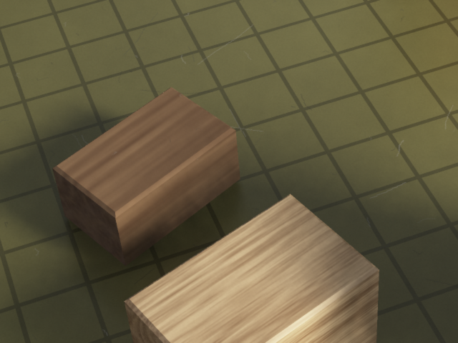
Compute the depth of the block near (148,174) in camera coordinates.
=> ~16.4 in.
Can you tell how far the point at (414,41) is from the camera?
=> ~19.7 in.
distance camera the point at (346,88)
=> ~19.0 in.
